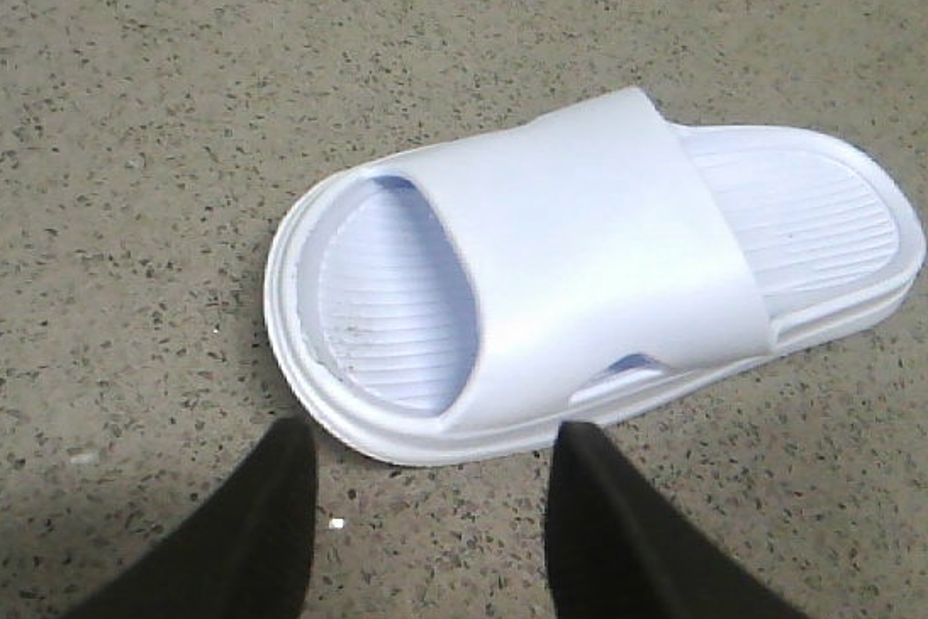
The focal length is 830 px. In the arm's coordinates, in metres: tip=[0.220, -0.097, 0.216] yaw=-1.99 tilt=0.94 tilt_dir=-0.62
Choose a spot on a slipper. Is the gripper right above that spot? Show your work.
Slipper: at (599, 258)
Going straight down, the gripper lands at: (306, 597)
Error right in the picture ≈ 0.061 m
Error up in the picture ≈ 0.079 m
Picture right, in the arm's axes = (cos(yaw), sin(yaw)) = (cos(-1.99), sin(-1.99)) = (-0.407, -0.913)
Picture up, in the arm's axes = (-sin(yaw), cos(yaw)) = (0.913, -0.407)
Move = error right * picture right + error up * picture up = 0.061 * (-0.407, -0.913) + 0.079 * (0.913, -0.407) = (0.047, -0.088) m
Goal = tip + move = (0.220, -0.097) + (0.047, -0.088) = (0.267, -0.185) m
Distance to move = sqrt(0.047^2 + (-0.088)^2) = 0.100 m
Lined up (within 0.02 m)? 0.100 >= 0.02, so no
